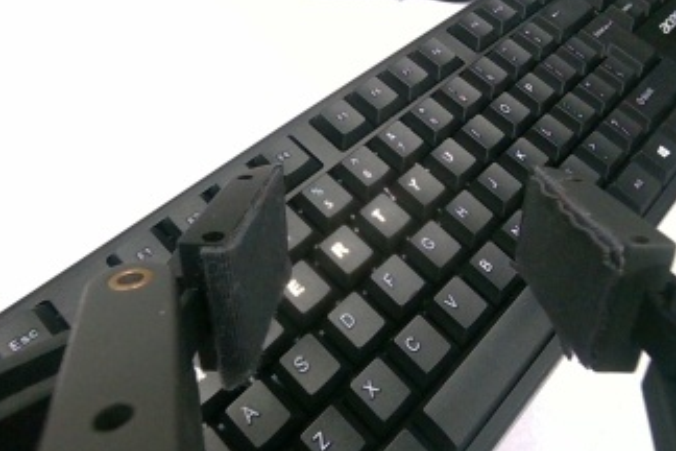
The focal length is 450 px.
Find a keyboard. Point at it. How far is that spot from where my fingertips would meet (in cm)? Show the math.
Where the fingertips would meet: at (393, 222), depth ≈ 10.8 cm
Keyboard: at (595, 84), depth ≈ 19.9 cm
Forward = object depth − fingertip depth = 19.9 − 10.8 = 9.1 cm
Right of the fingertips ≈ 9.3 cm
Down from the fingertips ≈ -6.5 cm
Total distance = √(forward² + right² + down²) = √(9.1² + 9.3² + (-6.5)²) = 14.5 cm
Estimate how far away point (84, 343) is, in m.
0.06
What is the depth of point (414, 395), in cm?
13.3
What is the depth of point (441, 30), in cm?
20.7
